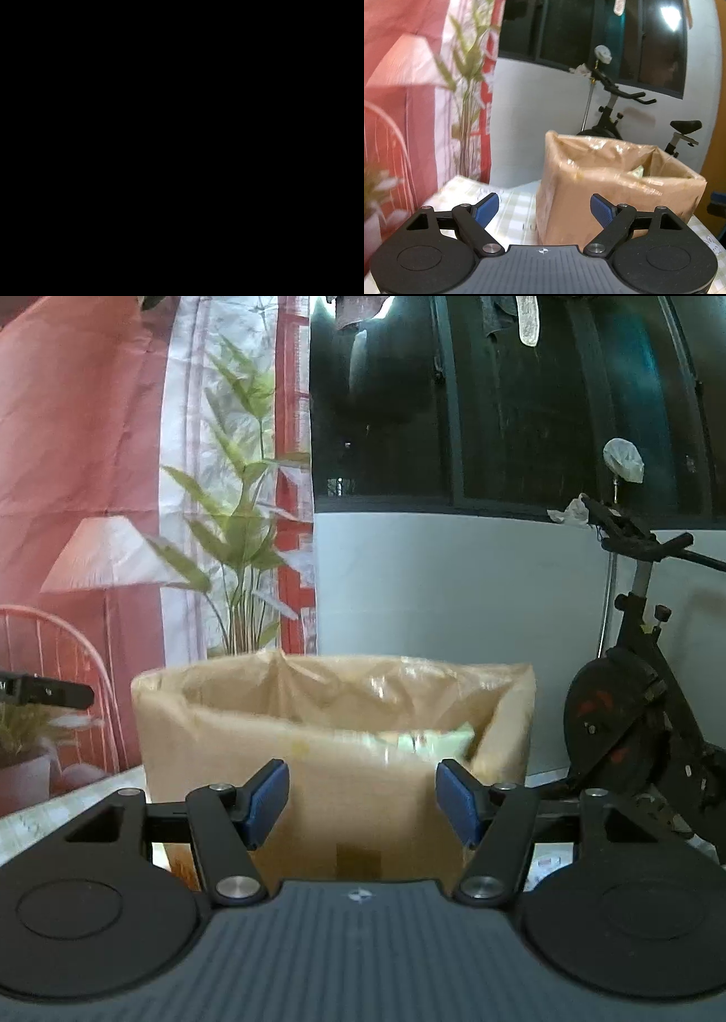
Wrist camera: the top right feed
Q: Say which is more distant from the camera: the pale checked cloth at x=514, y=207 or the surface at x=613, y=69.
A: The surface at x=613, y=69
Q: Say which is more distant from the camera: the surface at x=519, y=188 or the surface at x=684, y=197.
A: The surface at x=519, y=188
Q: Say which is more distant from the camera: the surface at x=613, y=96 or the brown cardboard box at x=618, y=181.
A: The surface at x=613, y=96
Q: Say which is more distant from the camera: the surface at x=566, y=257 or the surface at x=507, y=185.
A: The surface at x=507, y=185
